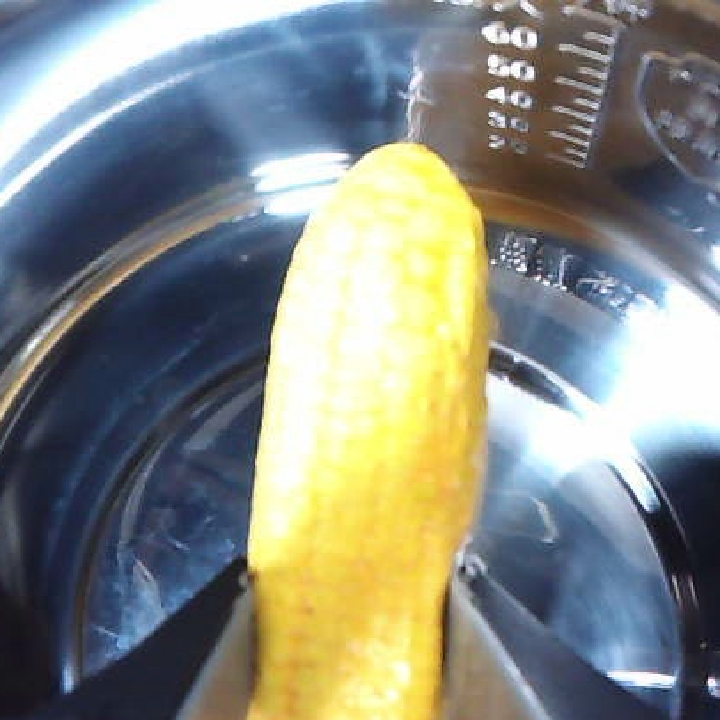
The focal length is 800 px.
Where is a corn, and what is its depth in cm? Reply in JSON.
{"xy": [371, 438], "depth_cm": 11.3}
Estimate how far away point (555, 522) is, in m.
0.18
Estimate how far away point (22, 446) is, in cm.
17.5
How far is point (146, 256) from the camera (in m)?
0.16
